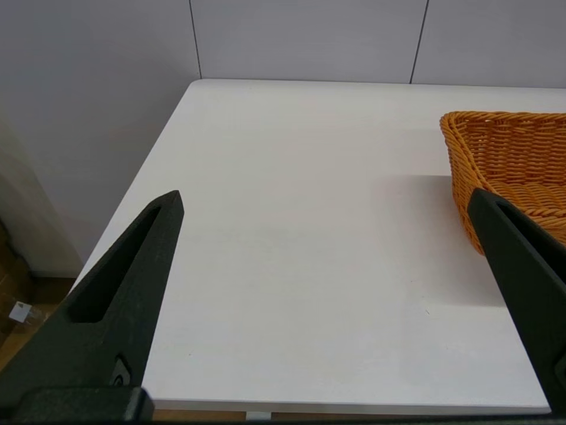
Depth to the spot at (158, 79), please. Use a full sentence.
Looking through the camera, the spot at (158, 79) is about 71.7 cm away.

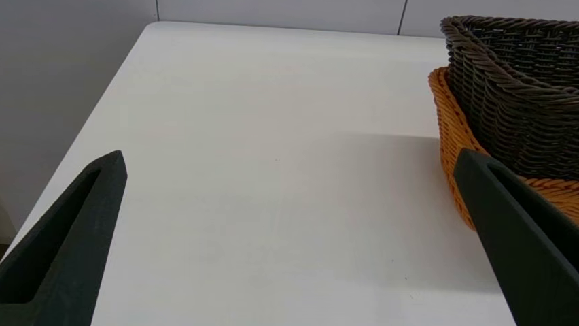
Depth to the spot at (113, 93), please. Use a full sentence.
Looking through the camera, the spot at (113, 93) is about 53.3 cm away.

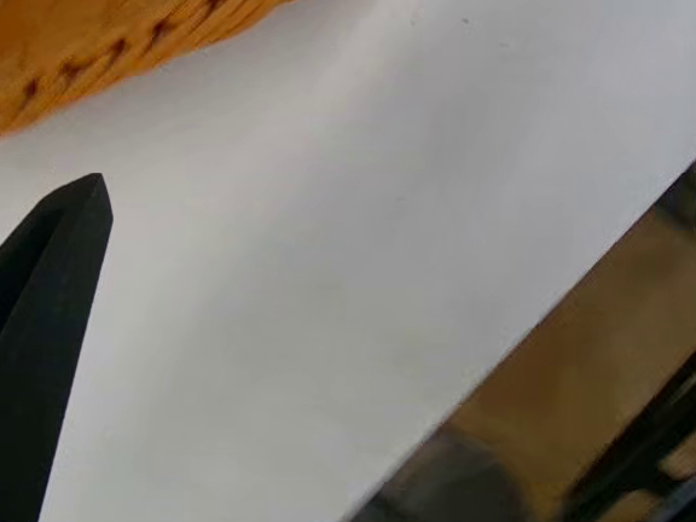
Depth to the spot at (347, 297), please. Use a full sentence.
Looking through the camera, the spot at (347, 297) is about 31.3 cm away.

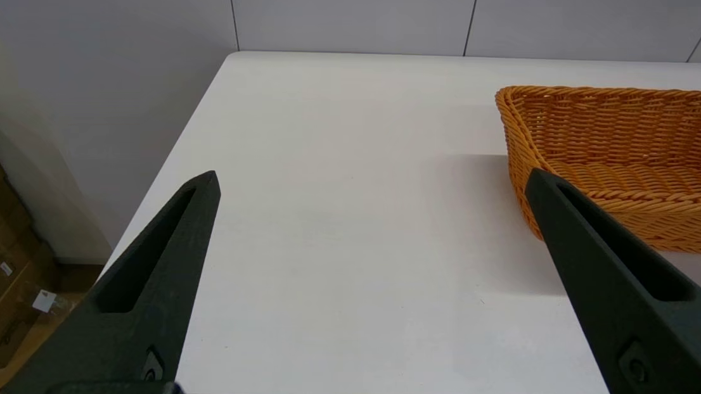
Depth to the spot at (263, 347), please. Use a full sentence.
Looking through the camera, the spot at (263, 347) is about 30.3 cm away.

